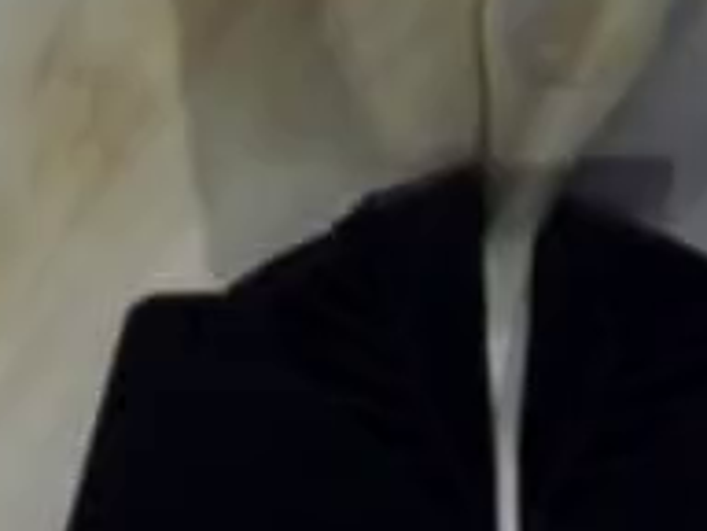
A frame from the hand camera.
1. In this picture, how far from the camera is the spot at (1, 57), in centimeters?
20.0 cm
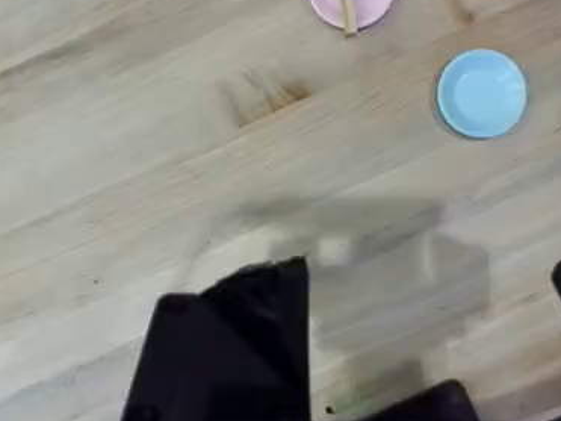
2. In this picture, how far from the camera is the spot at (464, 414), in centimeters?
47.8 cm
